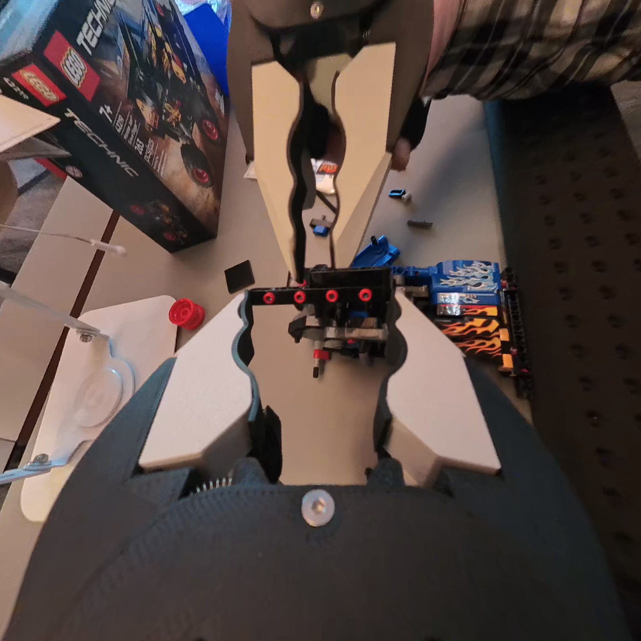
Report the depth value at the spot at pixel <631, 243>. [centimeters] 19.6 centimeters
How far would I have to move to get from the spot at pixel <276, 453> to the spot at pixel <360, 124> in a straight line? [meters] 0.232 meters
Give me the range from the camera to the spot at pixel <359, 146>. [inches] 4.8 inches
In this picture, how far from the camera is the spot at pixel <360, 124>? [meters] 0.120 meters
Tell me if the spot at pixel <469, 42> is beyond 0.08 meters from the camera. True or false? True
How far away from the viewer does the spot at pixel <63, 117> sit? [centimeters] 20.1 centimeters
